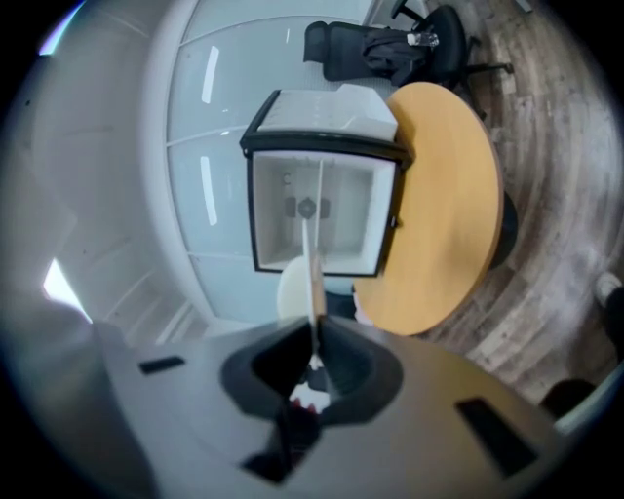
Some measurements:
Operator: Tell me the distance between the camera and pixel 221,129. Reply in plain English.
Robot: Around 79.3 centimeters.
Operator: Pixel 341,254 farther than pixel 304,145 by? Reply in plain English.
Robot: About 28.9 centimeters.
Operator: I'm trying to tell which is farther from the camera, pixel 250,212 or pixel 193,328. Reply in plain English.
Robot: It would be pixel 193,328.
Operator: Determine whether pixel 343,179 or pixel 404,230 is closer to the camera. Reply in plain English.
Robot: Should be pixel 404,230.
Operator: Please give distance of pixel 221,129 from pixel 343,179. Reply in plain English.
Robot: It's about 100.8 centimeters.
Operator: For the log: distance between pixel 250,212 and pixel 193,328? Reply in plain English.
Robot: Somewhere around 236.5 centimeters.
